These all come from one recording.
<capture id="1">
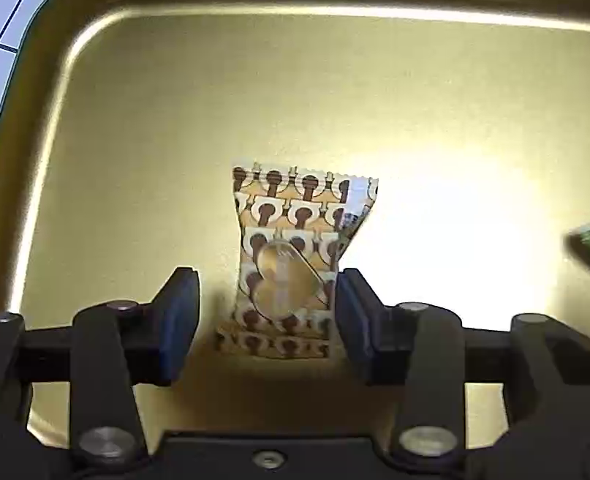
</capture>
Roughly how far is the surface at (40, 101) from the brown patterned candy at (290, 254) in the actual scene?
approx. 13.5 centimetres
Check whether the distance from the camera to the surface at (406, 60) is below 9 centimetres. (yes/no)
no
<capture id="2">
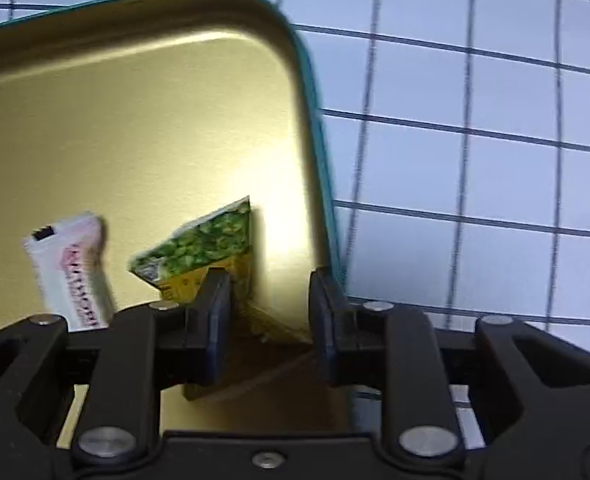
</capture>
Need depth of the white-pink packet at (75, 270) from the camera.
approx. 19.4 centimetres
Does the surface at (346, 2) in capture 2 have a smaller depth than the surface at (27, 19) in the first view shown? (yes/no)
yes
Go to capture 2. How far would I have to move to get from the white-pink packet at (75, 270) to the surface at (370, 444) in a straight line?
approx. 15.8 centimetres
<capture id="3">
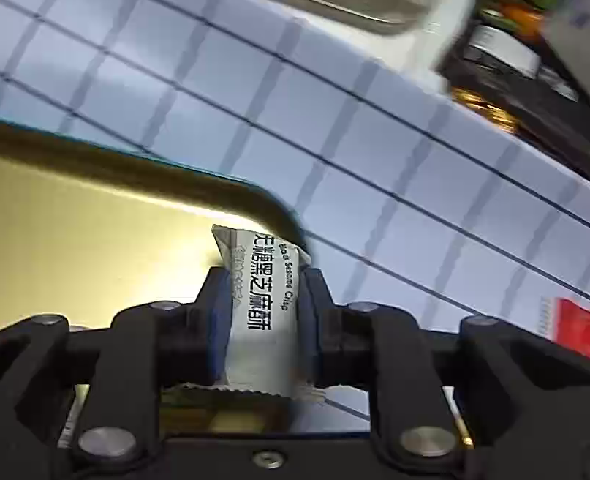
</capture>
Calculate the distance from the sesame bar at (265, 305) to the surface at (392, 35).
approx. 22.3 centimetres
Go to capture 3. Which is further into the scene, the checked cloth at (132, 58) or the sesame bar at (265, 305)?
the checked cloth
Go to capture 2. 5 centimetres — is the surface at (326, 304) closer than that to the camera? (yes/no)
no
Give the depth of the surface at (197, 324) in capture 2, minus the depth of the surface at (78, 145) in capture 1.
-11.6 centimetres
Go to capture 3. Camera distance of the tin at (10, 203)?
approx. 24.5 centimetres
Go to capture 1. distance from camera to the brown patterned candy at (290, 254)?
approx. 18.7 centimetres
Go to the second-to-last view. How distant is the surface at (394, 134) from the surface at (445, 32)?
approx. 5.0 centimetres
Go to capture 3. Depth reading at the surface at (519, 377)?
approx. 7.9 centimetres
